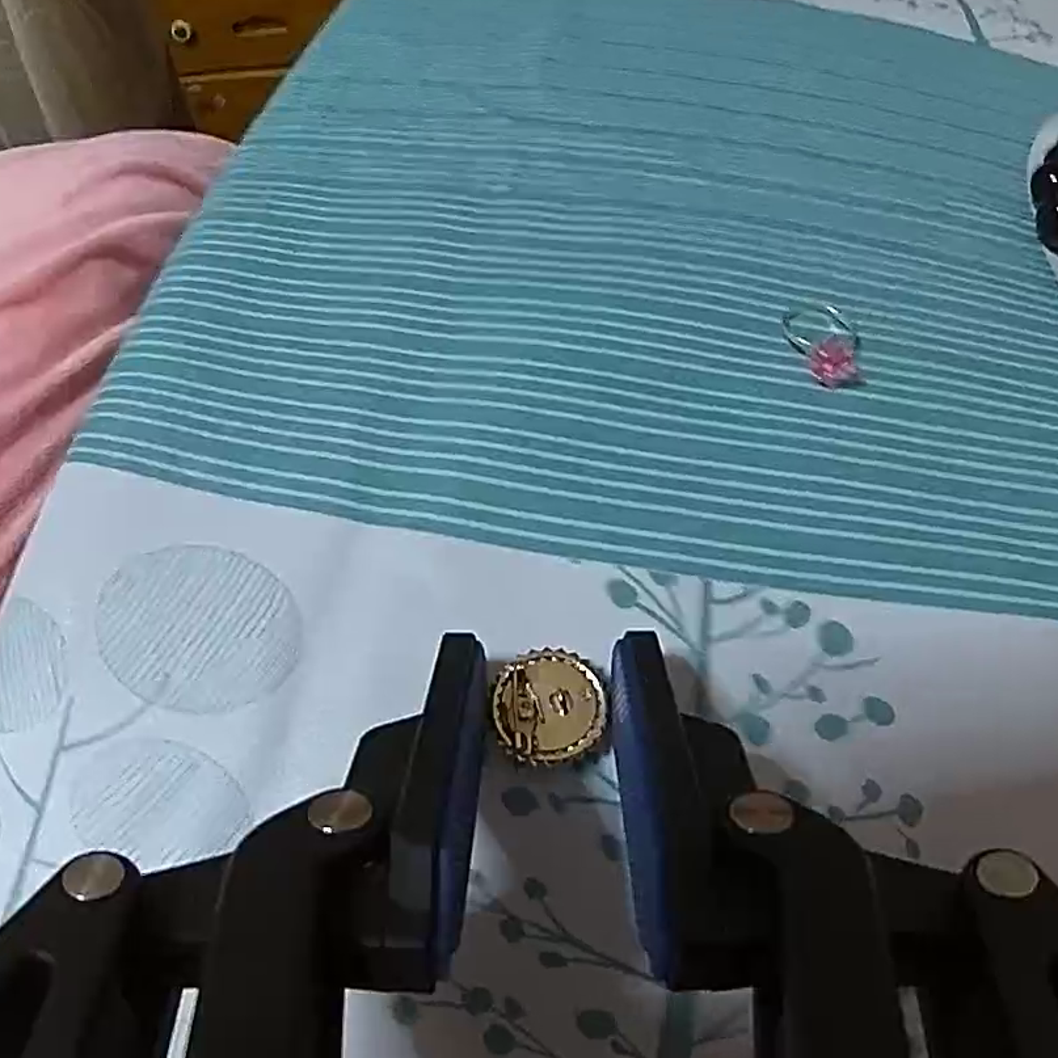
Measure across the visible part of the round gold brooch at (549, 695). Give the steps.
Real size ≈ 1.9 cm
Edge pixels: (549, 648), (549, 766)
Apparent size = 766 - 648 = 118 px
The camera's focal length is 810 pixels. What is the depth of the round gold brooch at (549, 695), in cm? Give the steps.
Depth = focal length · real size / apparent size = 810 · 1.9 / 118 = 13.0 cm
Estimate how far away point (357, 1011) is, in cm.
10.1
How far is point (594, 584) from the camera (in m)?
0.14
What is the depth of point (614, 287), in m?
0.17
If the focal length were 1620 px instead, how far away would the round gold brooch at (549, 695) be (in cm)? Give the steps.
Depth = focal length · real size / apparent size = 1620 · 1.9 / 118 = 26.1 cm
